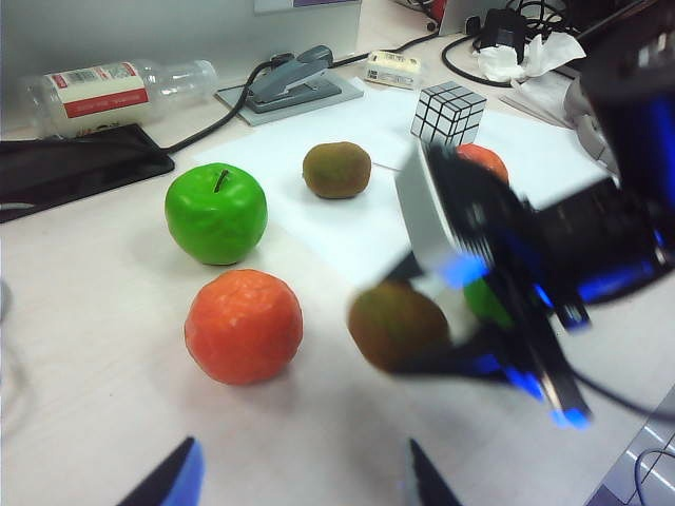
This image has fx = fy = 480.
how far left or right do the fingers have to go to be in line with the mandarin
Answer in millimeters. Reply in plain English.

Lining my fingers up with the mandarin takes a sideways move of 55 millimetres to the left.

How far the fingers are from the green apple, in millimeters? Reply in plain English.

The green apple lies roughly 291 millimetres from the fingertips.

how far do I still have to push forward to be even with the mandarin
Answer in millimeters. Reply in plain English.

Along where the gripper points, the separation between its tips and the mandarin is 166 millimetres.

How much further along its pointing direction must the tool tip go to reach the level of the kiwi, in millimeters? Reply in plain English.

The gripper's remaining advance to be level with the kiwi is 381 millimetres.

